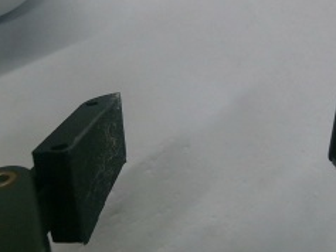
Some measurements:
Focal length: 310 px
Would the point at <160, 244> be more than 7.1 cm from the camera in this shot? True or false? -> True.
Depth to the point at <144, 215>, please. [centimetres] Leave out the unit. -> 12.7
I'd like the distance from the camera to the point at <99, 88>. [centimetres] Leave out the unit. -> 14.9
How far does the camera sit from the point at <78, 194>? [centimetres] Leave out the unit. -> 7.9
Find the distance between the point at <262, 137> and the camera. [centimetres] Leave out the unit. -> 14.4
Which is the more distant of the point at <81, 218> and the point at <316, 71>? -> point at <316, 71>
